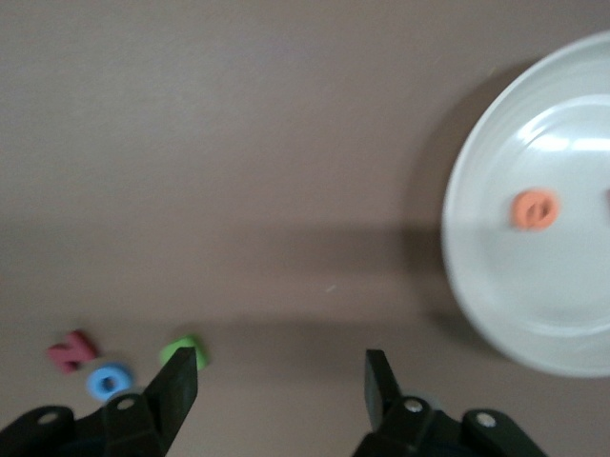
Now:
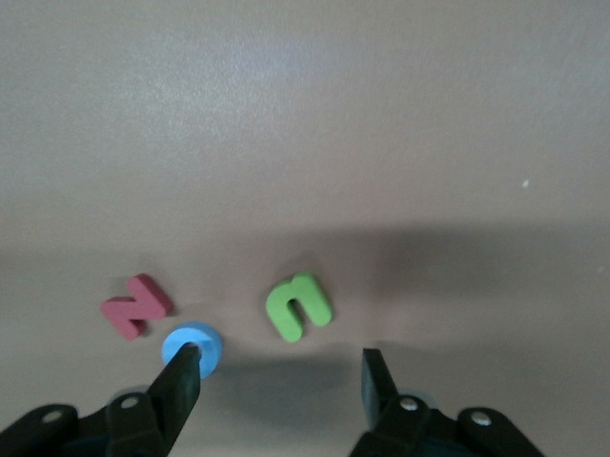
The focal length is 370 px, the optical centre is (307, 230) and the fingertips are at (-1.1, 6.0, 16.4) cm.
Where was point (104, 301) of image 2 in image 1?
[47, 348]
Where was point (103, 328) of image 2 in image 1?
[45, 366]
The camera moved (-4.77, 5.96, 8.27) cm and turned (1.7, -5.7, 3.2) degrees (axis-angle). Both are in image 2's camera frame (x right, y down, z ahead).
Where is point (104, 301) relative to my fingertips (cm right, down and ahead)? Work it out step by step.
Match in image 1: (47, 348)
Lens distortion: small
With the camera's turn undone = (47, 348) rotated by (-1.7, 5.7, -3.2) degrees = (103, 365)
Shift in y = 365 - 301 = 64 px
Pixels from centre = 365 - 230 = 135 px
Depth = (focal length × move down - pixels from centre × move ahead) / shift = (370 × 5.96 - 135 × 8.27) / 64 = (2205.2 - 1116.45) / 64 = 1088.75 / 64 = 17.0 cm
Right of the camera = (x - centre x) × depth / focal length = (104 - 307) × 17.0 / 370 = -9.3 cm
Down from the camera = (y - centre y) × depth / focal length = (301 - 230) × 17.0 / 370 = 3.3 cm
Offset = (right, down, depth) - fingertips = (-9.3, 3.3, 17.0) - (-1.1, 6.0, 16.4) = (-8.2, -2.7, 0.6) cm
Would the fingertips close on that exact spot? no
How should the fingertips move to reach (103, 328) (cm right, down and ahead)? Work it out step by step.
Match in image 1: (45, 366)
Lens distortion: small
With the camera's turn undone = (45, 366) rotated by (-1.7, 5.7, -3.2) degrees = (102, 383)
Shift in y = 383 - 328 = 55 px
Pixels from centre = 383 - 230 = 153 px
Depth = (focal length × move down - pixels from centre × move ahead) / shift = (370 × 5.96 - 153 × 8.27) / 55 = (2205.2 - 1265.31) / 55 = 939.89 / 55 = 17.1 cm
Right of the camera = (x - centre x) × depth / focal length = (103 - 307) × 17.1 / 370 = -9.4 cm
Down from the camera = (y - centre y) × depth / focal length = (328 - 230) × 17.1 / 370 = 4.5 cm
Offset = (right, down, depth) - fingertips = (-9.4, 4.5, 17.1) - (-1.1, 6.0, 16.4) = (-8.3, -1.5, 0.7) cm
Would the fingertips close on that exact spot? no
